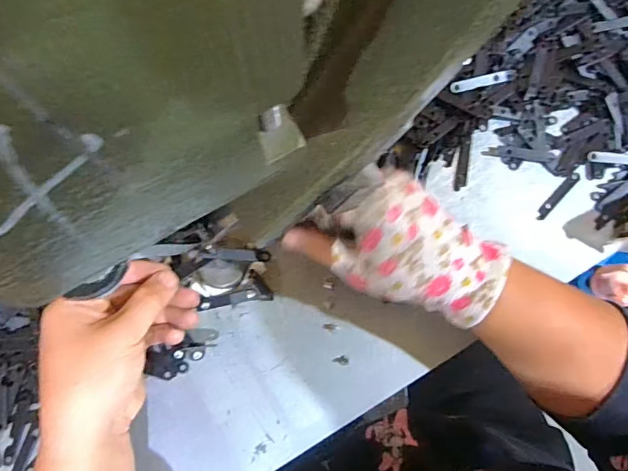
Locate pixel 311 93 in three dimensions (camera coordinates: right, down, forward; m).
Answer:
(-0.001, -0.049, 0.166)

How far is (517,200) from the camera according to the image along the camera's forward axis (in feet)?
1.285

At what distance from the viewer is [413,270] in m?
0.274

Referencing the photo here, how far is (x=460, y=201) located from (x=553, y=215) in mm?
78

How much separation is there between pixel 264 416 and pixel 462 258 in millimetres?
187

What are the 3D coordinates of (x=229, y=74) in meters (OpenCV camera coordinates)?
(-0.016, -0.031, 0.092)

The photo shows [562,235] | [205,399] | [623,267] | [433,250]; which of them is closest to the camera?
[433,250]

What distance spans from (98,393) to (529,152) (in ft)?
1.219

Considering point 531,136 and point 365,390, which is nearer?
point 365,390

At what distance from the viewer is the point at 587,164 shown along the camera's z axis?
398 millimetres

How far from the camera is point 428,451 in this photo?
1.437ft

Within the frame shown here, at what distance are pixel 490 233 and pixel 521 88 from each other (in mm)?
130

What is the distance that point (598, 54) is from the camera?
15.91 inches

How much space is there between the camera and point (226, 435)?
1.124ft

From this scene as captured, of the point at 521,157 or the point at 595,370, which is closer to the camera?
the point at 595,370

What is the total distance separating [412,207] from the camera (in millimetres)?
275

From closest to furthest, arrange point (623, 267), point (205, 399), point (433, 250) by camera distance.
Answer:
point (433, 250) < point (205, 399) < point (623, 267)

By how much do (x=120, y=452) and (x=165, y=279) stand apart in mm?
111

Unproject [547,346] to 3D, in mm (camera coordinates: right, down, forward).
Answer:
(147, 70, 291)

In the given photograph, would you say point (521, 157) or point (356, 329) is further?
point (521, 157)

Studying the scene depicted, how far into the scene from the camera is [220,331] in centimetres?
35.9

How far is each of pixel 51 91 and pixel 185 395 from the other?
12.41 inches

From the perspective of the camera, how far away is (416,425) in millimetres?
476
